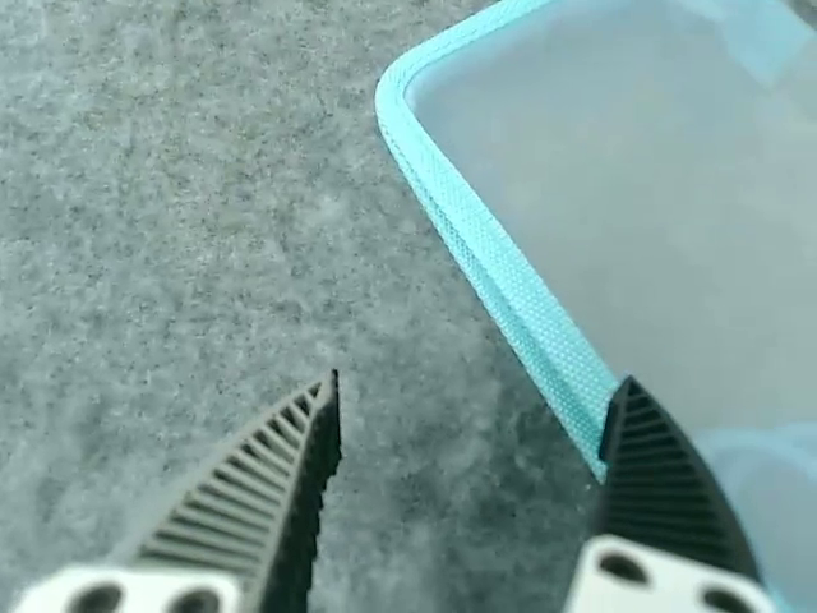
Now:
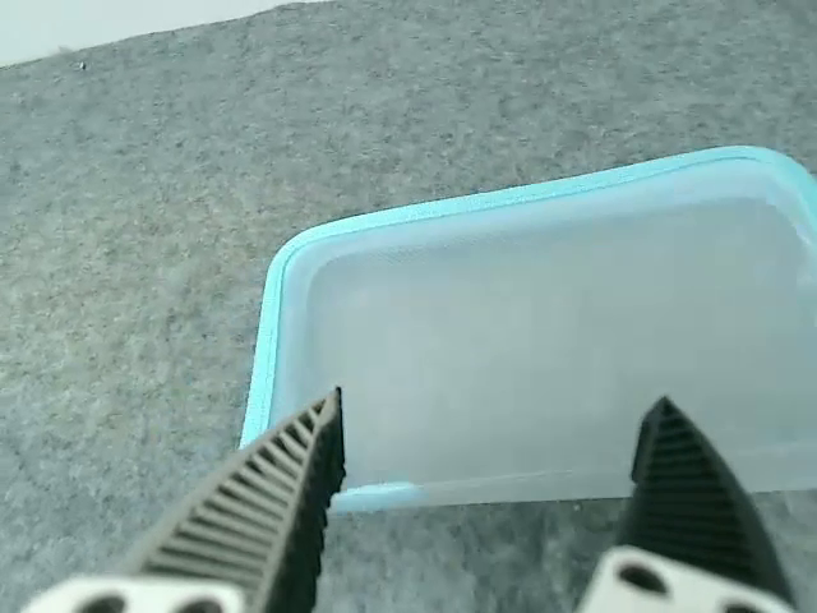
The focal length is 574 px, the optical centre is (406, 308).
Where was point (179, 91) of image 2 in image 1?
out of view
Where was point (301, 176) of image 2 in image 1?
out of view
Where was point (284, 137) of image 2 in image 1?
out of view
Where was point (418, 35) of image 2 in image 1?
out of view
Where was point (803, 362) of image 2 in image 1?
out of view
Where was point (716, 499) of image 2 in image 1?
on the gripper
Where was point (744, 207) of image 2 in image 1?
out of view
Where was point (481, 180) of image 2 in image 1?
out of view
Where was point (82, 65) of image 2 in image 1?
out of view
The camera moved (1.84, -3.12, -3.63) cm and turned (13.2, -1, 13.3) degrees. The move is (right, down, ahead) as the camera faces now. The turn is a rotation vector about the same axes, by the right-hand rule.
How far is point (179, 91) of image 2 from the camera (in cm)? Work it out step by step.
Same point in image 1: out of view, so can't triangulate
Depth ≈ 34.8 cm
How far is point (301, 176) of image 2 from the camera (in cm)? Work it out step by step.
Same point in image 1: out of view, so can't triangulate
Depth ≈ 29.2 cm
